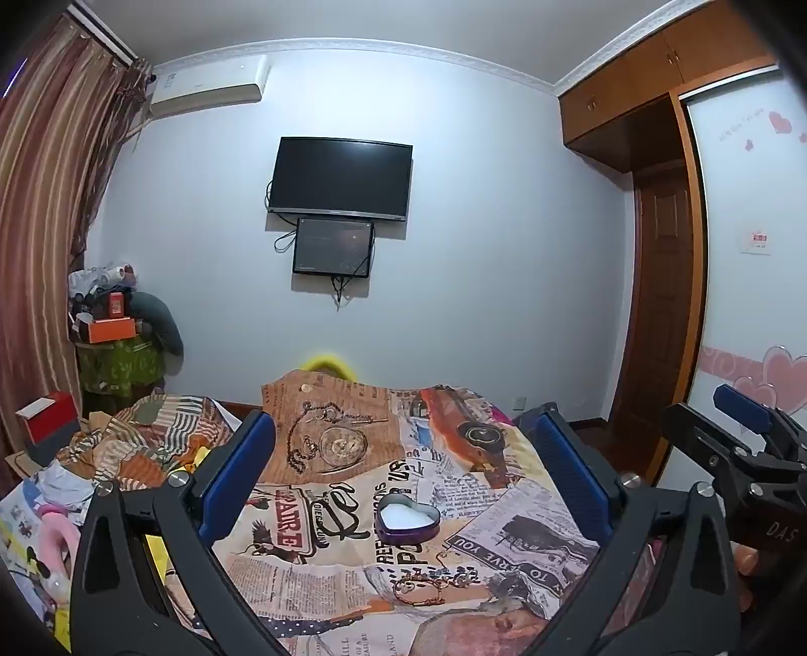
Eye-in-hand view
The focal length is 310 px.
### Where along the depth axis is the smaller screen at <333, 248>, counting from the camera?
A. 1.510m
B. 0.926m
A

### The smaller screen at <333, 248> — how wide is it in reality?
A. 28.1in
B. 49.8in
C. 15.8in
C

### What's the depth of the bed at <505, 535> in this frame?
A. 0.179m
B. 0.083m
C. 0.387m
C

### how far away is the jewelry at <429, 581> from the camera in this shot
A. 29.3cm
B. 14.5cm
A

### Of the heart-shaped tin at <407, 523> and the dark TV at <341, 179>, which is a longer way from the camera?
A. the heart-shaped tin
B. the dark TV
B

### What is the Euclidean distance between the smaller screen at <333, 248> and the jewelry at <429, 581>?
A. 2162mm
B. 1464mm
B

